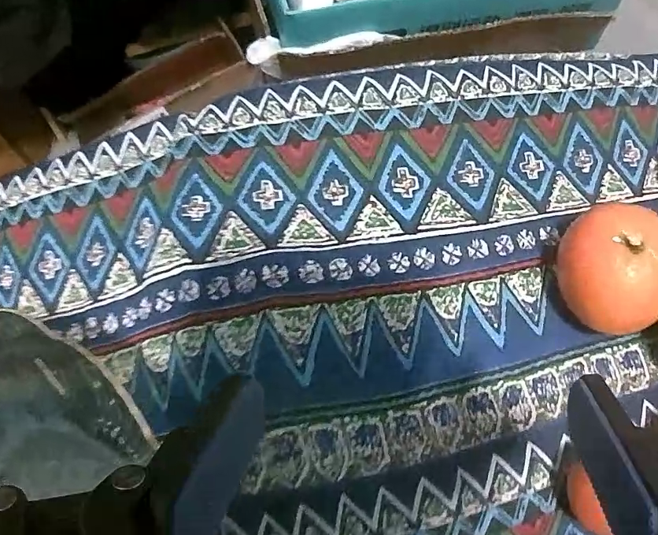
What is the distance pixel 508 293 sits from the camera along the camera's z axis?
0.226 metres

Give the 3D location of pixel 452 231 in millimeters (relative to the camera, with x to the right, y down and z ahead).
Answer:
(62, -18, 238)

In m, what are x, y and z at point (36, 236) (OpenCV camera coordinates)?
(-0.178, -0.016, 0.252)

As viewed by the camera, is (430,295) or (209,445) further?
(430,295)

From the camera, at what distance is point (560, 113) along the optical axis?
24.7 cm

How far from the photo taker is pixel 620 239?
18.4 cm

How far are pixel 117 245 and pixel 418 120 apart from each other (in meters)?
0.177

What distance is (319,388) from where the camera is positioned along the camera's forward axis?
203 mm

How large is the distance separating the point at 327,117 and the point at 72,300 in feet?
0.569

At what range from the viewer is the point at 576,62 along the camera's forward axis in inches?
9.90

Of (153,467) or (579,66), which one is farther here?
(579,66)

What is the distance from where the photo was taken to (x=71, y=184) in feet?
0.841

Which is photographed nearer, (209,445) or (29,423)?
(209,445)

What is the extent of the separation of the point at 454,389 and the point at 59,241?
0.230 metres

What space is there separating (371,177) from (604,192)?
0.447 feet

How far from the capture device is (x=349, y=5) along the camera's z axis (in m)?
0.323

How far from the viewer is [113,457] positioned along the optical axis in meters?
0.196
